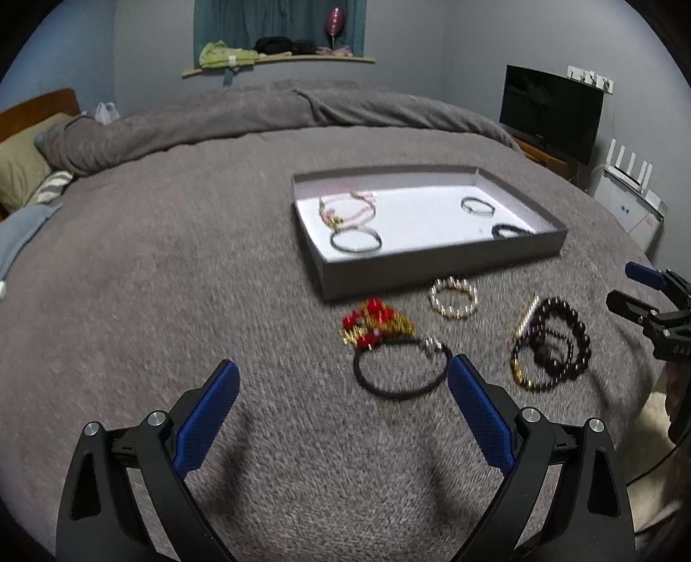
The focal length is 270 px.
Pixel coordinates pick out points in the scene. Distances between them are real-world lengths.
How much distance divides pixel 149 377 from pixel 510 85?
78.48 inches

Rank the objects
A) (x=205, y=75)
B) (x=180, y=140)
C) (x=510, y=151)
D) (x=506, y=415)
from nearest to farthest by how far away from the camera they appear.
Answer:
(x=506, y=415) < (x=180, y=140) < (x=510, y=151) < (x=205, y=75)

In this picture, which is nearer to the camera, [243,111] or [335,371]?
[335,371]

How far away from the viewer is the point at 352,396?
139 mm

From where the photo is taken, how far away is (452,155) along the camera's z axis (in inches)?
20.90

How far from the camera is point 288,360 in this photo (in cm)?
15.3

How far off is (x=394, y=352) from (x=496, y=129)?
1019mm

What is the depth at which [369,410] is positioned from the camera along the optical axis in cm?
13.5

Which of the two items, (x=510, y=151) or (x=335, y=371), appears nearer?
(x=335, y=371)

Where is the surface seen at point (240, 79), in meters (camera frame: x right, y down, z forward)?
(-0.838, -1.623, 1.597)

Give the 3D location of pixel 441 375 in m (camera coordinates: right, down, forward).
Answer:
(0.058, 0.057, 0.149)

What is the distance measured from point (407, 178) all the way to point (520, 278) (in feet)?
0.683

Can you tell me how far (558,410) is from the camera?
13.6cm

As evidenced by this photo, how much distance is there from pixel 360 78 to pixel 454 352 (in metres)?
2.481

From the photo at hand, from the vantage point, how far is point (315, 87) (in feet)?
3.191

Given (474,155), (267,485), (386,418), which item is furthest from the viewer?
(474,155)

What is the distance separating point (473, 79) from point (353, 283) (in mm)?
2461

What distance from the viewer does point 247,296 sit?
7.80 inches

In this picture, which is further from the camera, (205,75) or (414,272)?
(205,75)

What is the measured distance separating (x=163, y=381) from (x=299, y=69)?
2.392 meters

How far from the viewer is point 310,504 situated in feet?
0.336

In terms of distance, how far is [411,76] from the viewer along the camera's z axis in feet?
6.275

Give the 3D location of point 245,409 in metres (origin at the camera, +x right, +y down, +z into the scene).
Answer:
(-0.055, 0.070, 0.129)
